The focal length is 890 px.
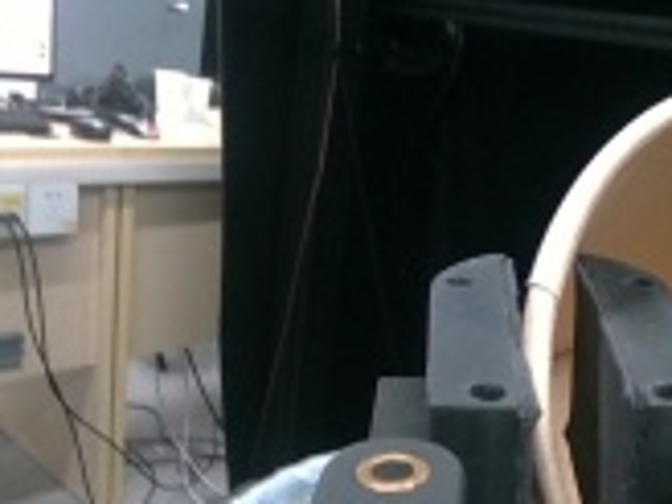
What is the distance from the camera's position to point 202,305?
72.10 inches

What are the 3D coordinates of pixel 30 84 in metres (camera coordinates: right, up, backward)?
(-0.603, 0.336, -1.889)

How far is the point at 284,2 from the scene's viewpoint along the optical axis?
4.635 ft

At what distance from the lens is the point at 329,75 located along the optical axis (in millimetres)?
1449

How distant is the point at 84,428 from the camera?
5.803 ft

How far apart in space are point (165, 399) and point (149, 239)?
0.731m

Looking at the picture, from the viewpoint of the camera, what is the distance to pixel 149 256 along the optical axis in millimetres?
1727

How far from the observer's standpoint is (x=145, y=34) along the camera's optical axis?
4.663 metres

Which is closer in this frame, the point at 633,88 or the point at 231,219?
the point at 633,88

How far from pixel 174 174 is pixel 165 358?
96.6 cm

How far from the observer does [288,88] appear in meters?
1.464

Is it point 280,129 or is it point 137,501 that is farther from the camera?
point 137,501

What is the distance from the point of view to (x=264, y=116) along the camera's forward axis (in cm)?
145.5

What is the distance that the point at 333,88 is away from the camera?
4.797 feet

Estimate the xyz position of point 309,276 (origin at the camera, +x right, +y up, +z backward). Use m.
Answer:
(-0.041, -0.043, -1.540)

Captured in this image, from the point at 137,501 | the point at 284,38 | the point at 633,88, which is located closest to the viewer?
the point at 633,88

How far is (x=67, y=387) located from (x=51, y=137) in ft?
1.520

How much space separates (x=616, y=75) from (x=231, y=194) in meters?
0.630

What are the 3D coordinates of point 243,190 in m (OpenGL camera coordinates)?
(-0.144, 0.099, -1.480)

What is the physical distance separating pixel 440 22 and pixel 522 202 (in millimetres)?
329

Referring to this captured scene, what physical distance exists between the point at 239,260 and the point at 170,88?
0.765 m

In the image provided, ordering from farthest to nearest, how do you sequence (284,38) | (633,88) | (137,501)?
(137,501) > (284,38) > (633,88)

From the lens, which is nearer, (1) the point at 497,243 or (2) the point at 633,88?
(2) the point at 633,88
